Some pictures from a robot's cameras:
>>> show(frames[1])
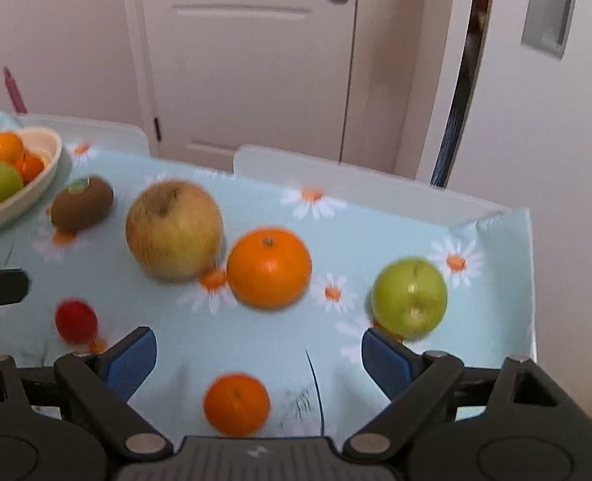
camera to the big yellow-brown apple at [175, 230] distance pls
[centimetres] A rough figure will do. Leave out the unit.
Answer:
24
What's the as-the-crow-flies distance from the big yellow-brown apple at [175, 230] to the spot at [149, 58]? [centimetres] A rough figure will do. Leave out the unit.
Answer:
130
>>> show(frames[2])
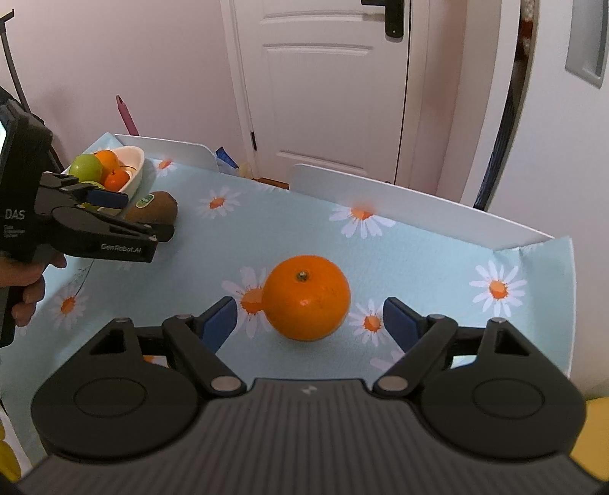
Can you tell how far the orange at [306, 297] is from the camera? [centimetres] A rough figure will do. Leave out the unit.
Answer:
17
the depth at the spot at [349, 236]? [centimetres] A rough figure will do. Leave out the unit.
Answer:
25
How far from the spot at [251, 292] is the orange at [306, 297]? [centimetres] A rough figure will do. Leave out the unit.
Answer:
7
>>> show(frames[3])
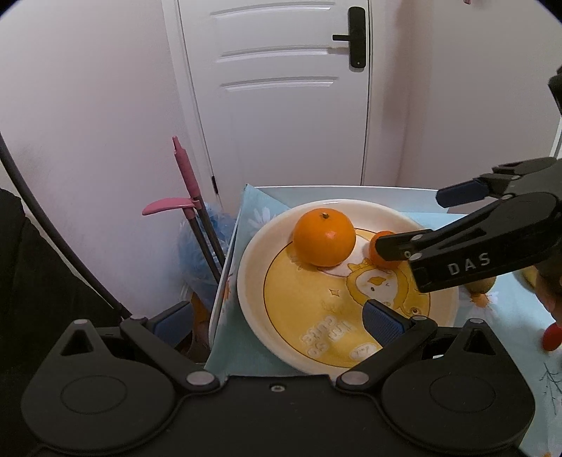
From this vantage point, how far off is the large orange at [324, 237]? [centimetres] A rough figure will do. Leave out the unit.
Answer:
23
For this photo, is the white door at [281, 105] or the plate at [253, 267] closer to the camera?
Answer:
plate
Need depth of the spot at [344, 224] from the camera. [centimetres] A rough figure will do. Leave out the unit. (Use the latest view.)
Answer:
24
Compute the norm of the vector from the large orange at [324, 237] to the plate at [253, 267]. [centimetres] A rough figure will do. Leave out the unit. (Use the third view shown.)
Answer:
7
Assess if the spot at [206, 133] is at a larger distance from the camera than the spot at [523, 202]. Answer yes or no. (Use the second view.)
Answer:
yes
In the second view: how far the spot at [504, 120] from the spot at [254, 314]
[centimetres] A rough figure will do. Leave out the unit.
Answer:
29
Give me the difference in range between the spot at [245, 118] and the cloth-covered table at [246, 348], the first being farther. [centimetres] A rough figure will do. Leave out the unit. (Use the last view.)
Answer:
87
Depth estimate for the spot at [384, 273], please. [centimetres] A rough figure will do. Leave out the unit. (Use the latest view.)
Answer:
25
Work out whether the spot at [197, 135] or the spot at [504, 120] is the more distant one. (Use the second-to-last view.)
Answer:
spot at [197, 135]
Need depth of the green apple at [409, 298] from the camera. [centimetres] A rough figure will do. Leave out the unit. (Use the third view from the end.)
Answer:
23
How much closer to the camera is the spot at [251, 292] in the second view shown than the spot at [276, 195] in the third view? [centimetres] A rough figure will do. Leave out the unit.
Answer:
10
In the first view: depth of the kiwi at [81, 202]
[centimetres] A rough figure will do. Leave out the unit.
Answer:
30
